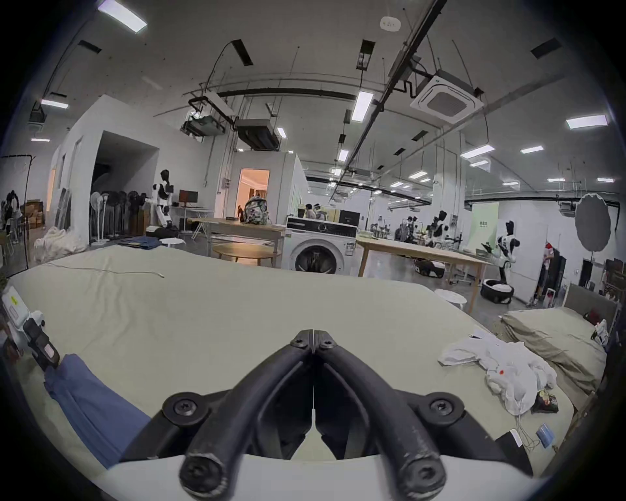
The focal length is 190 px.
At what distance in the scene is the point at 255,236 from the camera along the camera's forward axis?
1.640m

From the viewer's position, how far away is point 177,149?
395.4cm

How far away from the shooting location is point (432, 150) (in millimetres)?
5618

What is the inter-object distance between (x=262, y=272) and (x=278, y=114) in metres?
7.910

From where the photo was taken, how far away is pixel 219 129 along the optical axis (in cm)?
463.5

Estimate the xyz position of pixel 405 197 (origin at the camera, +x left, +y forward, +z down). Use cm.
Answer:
(-402.9, 721.7, -229.0)

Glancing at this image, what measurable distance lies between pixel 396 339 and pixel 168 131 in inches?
246.02

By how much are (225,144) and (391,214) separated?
7188 mm

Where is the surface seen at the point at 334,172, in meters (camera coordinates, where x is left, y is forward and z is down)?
(-1.026, 8.398, -3.765)

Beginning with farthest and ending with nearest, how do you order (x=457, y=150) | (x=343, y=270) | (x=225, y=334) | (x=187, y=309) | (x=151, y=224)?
(x=457, y=150) → (x=151, y=224) → (x=343, y=270) → (x=187, y=309) → (x=225, y=334)

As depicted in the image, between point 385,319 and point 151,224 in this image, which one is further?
point 151,224

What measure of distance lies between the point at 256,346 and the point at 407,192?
30.072ft

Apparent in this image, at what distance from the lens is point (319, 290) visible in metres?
0.776

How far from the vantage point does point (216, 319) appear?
439 millimetres

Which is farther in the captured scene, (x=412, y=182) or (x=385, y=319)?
(x=412, y=182)

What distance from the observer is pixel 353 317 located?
0.572 metres

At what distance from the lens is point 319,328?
490 millimetres

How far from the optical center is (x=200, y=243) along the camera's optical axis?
12.560 ft

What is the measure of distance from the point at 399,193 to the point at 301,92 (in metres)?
6.352

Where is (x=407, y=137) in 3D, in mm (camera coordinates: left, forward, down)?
(-4159, 6541, -4986)

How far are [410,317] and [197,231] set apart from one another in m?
4.804

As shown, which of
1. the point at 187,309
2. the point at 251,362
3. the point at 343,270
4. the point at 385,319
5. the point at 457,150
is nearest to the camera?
the point at 251,362

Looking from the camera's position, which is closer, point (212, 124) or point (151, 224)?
point (151, 224)
